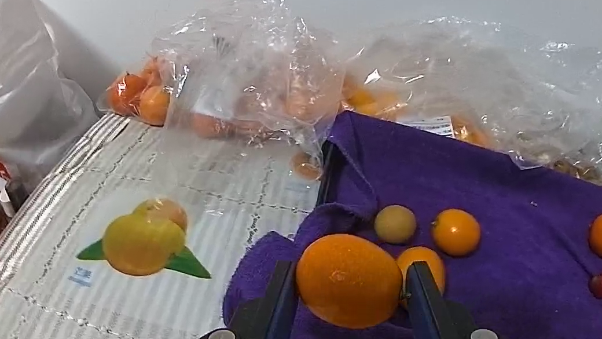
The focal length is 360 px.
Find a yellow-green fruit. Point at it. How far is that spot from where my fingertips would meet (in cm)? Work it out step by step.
Where the fingertips would meet: pixel (351, 273), depth ≈ 13.1 cm
Yellow-green fruit: pixel (395, 223), depth ≈ 22.9 cm
Forward = object depth - fingertip depth = 22.9 - 13.1 = 9.8 cm
Right of the fingertips ≈ 2.9 cm
Down from the fingertips ≈ -0.7 cm
Distance = sqrt(forward^2 + right^2 + down^2) = sqrt(9.8^2 + 2.9^2 + (-0.7)^2) = 10.2 cm
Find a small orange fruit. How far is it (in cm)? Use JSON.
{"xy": [456, 232], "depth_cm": 23.1}
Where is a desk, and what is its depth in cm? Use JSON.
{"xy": [68, 329], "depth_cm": 13.2}
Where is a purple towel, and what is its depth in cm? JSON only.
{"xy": [525, 242], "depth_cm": 27.6}
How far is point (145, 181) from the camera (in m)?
0.233
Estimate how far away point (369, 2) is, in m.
0.351
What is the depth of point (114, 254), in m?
0.178
